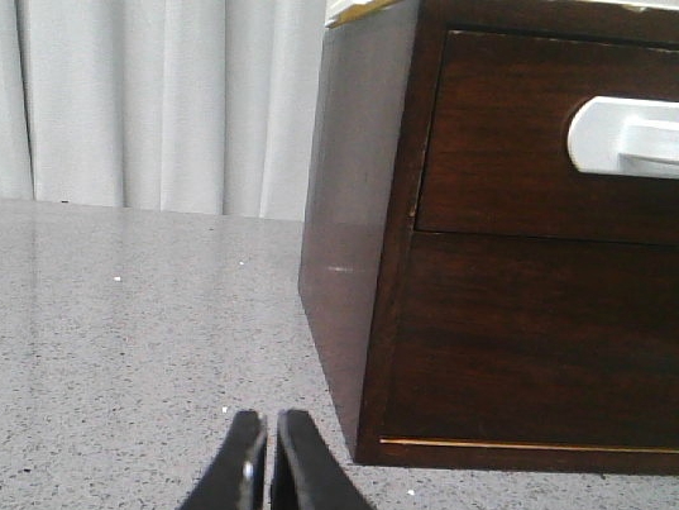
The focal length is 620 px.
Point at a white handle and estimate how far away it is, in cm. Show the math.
Location: (630, 136)
Edge pixels: (621, 175), (626, 98)
Apparent span = sqrt((626 - 621)^2 + (175 - 98)^2) = 77 px
Physical span: about 3.1 cm
Depth = focal length * physical span / apparent span = 620 * 3.1 / 77 = 25.0 cm
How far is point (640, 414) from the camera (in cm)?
30.4
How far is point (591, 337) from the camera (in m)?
0.289
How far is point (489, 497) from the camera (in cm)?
28.9
